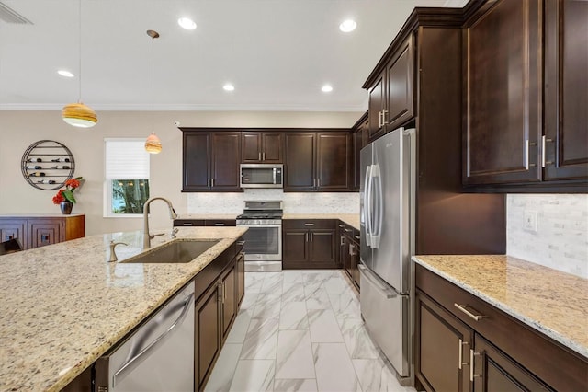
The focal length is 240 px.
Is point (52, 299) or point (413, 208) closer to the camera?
point (52, 299)

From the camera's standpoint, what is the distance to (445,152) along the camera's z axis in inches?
63.7

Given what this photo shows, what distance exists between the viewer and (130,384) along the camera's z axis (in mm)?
812

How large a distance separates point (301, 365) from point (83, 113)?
8.85 feet

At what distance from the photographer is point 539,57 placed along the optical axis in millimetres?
1111

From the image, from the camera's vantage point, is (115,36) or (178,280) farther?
(115,36)

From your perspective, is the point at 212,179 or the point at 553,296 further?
the point at 212,179

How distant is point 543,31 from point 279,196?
3.92m

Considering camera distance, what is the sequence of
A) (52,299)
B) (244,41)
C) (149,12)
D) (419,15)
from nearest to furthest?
(52,299)
(419,15)
(149,12)
(244,41)

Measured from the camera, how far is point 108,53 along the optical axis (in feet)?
9.64

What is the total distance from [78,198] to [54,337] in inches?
207

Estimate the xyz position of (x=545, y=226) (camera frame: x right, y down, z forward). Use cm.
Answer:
(145, 18, 139)

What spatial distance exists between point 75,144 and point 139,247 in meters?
4.35

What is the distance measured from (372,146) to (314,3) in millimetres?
1389

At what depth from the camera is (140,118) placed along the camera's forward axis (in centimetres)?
464

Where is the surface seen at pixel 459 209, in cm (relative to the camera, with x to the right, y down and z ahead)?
(111, 9, 162)

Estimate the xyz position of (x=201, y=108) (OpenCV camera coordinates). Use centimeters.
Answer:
(-178, -169, 464)

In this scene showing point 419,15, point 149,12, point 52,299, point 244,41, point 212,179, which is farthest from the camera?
point 212,179

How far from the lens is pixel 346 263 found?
11.9 feet

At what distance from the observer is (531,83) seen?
1148 millimetres

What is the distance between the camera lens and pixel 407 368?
1.67 meters

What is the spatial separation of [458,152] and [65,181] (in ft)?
20.2

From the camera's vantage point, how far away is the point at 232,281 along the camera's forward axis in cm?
225
